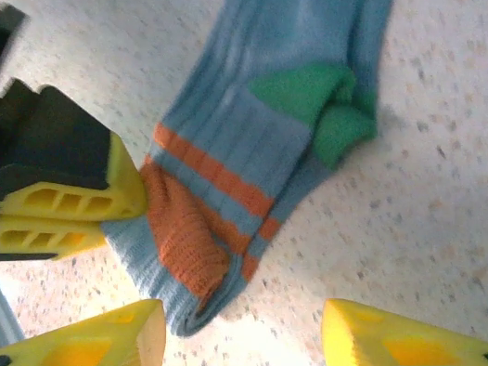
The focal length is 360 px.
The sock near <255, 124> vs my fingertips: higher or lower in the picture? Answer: higher
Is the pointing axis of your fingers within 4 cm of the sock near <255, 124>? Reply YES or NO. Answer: YES
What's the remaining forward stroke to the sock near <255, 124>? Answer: 9.2 cm
